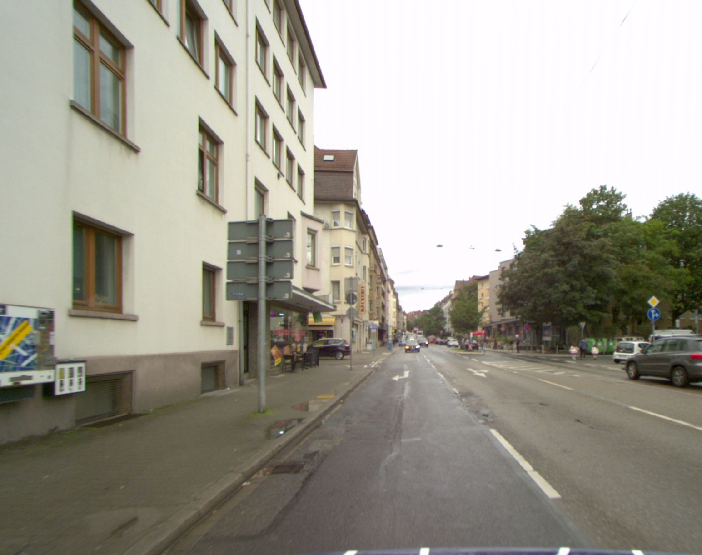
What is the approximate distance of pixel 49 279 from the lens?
7169 mm

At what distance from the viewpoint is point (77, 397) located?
704cm

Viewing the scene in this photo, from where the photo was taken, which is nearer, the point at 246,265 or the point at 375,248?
the point at 246,265

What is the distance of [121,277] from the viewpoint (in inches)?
352

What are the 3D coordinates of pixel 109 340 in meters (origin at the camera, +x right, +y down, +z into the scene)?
(-4.18, 1.20, 8.22)

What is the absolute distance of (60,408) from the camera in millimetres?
7013

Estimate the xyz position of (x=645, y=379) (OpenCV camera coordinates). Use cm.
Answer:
(1014, 341, 1230)

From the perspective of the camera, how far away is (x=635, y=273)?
123 ft

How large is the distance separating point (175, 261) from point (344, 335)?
27.4m

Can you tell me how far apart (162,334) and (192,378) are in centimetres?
158

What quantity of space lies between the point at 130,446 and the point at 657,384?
53.4 ft

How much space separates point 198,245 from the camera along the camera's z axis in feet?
37.8

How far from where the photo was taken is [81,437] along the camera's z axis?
7.21 meters

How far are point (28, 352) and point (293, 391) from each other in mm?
7717

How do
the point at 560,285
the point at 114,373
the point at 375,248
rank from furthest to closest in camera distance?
the point at 375,248 → the point at 560,285 → the point at 114,373

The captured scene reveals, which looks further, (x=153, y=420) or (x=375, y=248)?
(x=375, y=248)

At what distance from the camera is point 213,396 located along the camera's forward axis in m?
11.8

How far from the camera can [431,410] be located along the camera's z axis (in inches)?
376

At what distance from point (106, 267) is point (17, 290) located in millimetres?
3993

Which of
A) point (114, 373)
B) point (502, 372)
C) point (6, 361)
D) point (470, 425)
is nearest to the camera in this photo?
point (6, 361)

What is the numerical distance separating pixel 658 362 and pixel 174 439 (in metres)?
14.0

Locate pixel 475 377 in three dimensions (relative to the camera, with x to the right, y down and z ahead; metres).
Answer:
(5.37, 4.21, 16.45)

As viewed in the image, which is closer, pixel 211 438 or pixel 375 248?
pixel 211 438
